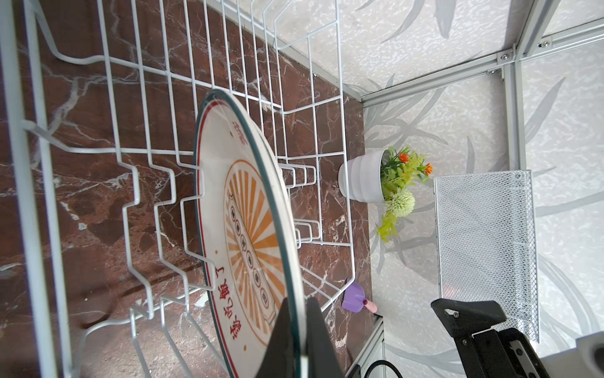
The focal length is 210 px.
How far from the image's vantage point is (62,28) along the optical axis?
0.186 m

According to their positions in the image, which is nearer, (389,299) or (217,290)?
(217,290)

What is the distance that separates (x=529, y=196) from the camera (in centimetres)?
48.8

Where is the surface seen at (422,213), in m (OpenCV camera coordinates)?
(0.388, 0.075, 0.677)

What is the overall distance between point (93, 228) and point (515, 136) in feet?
2.639

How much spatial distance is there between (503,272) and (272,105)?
702 millimetres

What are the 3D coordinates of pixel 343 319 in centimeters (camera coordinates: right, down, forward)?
(11.1, 32.1, 55.4)

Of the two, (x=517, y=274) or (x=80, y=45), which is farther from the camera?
(x=517, y=274)

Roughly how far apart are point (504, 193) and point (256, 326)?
678mm

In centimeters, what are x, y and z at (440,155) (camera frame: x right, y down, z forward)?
(42.2, -9.3, 64.0)

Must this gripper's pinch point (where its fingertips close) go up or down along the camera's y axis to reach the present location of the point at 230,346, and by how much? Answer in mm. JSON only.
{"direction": "down", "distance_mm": 62}

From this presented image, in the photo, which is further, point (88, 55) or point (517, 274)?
point (517, 274)

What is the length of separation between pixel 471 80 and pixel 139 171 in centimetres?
78.5

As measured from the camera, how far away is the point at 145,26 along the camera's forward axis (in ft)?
0.767

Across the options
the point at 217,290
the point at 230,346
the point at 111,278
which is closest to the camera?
the point at 230,346

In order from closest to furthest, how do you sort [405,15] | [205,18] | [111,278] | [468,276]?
[111,278], [205,18], [405,15], [468,276]

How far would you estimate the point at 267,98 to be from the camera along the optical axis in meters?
0.370

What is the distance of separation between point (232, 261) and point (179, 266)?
137 mm

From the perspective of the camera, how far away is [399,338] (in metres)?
0.737

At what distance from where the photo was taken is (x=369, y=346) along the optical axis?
2.199ft

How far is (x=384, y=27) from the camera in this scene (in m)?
0.432

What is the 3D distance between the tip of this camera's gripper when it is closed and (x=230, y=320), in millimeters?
101

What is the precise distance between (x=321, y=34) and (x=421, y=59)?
0.989 feet

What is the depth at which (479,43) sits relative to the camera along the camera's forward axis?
500mm

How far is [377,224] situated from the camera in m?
0.748

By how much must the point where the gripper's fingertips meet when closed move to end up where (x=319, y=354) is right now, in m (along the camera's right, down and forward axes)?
(0.006, -0.005, -0.032)

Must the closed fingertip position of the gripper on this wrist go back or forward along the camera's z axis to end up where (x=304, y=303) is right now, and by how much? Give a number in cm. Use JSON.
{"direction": "back", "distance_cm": 1.9}
